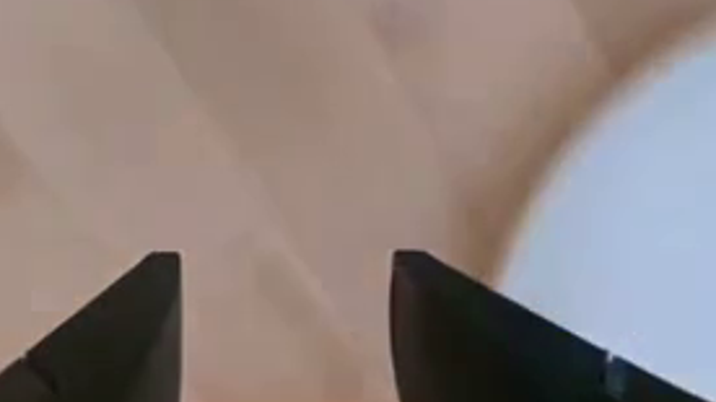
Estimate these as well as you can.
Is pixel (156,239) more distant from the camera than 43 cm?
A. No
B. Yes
A
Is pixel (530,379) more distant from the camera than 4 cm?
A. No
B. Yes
B
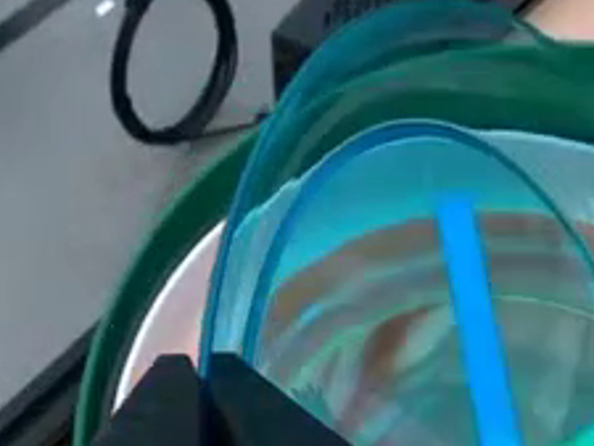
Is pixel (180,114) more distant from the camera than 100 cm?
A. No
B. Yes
B
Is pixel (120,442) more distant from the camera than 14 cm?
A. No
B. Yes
A
